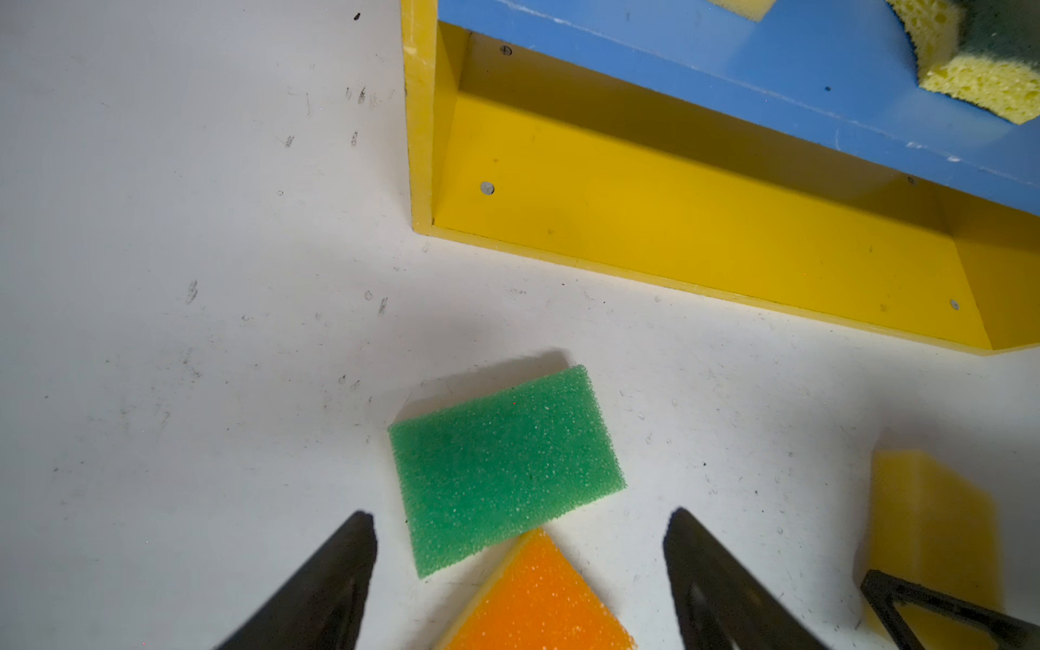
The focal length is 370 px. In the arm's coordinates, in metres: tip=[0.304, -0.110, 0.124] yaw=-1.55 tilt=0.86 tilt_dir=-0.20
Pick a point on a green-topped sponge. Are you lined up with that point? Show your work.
Green-topped sponge: at (502, 467)
Spot straight below the gripper: (468, 499)
Gap right in the image ≈ 0.016 m
Gap up in the image ≈ 0.014 m
Image right, in the arm's axes = (cos(yaw), sin(yaw)) = (cos(-1.55), sin(-1.55)) = (0.021, -1.000)
Image up, in the arm's axes = (-sin(yaw), cos(yaw)) = (1.000, 0.021)
Move = gap right * image right + gap up * image up = 0.016 * (0.021, -1.000) + 0.014 * (1.000, 0.021) = (0.014, -0.016) m
Target = tip + move = (0.304, -0.110) + (0.014, -0.016) = (0.318, -0.126) m
Length of the move = sqrt(0.014^2 + (-0.016)^2) = 0.021 m
Lined up (within 0.02 m)? 0.021 >= 0.02, so no
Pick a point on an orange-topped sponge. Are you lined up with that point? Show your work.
Orange-topped sponge: at (534, 602)
Spot straight below the gripper: (468, 499)
Gap right in the image ≈ 0.032 m
Gap up in the image ≈ -0.043 m
Image right, in the arm's axes = (cos(yaw), sin(yaw)) = (cos(-1.55), sin(-1.55)) = (0.021, -1.000)
Image up, in the arm's axes = (-sin(yaw), cos(yaw)) = (1.000, 0.021)
Move = gap right * image right + gap up * image up = 0.032 * (0.021, -1.000) + (-0.043) * (1.000, 0.021) = (-0.042, -0.033) m
Target = tip + move = (0.304, -0.110) + (-0.042, -0.033) = (0.262, -0.143) m
Length of the move = sqrt((-0.042)^2 + (-0.033)^2) = 0.053 m
Lined up (within 0.02 m)? 0.053 >= 0.02, so no
